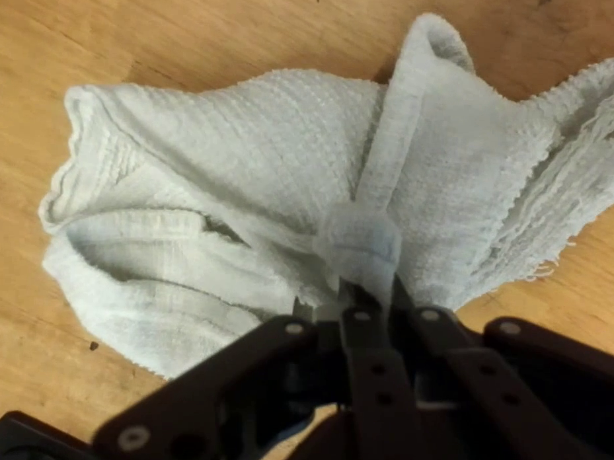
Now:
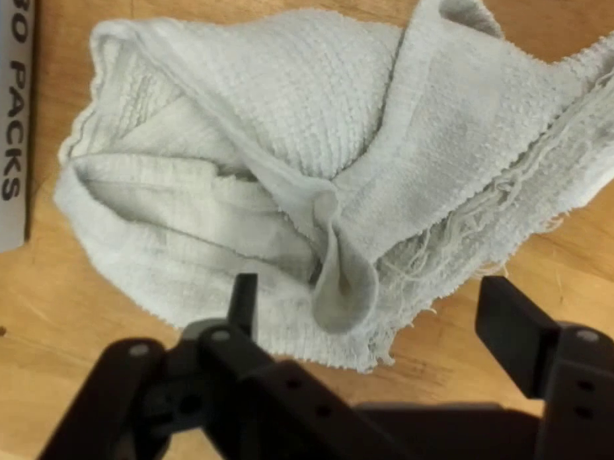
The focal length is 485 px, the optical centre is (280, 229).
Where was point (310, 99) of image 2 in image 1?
moved
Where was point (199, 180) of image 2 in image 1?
moved
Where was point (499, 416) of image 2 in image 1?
on the gripper
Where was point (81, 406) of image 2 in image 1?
on the gripper
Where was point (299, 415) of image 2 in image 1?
on the gripper
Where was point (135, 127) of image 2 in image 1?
moved
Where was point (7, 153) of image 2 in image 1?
out of view
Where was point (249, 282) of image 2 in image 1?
on the gripper
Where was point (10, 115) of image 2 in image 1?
out of view
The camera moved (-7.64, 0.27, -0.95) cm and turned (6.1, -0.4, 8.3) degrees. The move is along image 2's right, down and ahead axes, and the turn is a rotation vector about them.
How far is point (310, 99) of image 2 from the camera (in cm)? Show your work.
In image 1: it moved, so can't triangulate
Depth by eye ~ 18.2 cm
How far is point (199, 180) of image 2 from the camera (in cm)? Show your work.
In image 1: it moved, so can't triangulate
Depth by eye ~ 21.5 cm
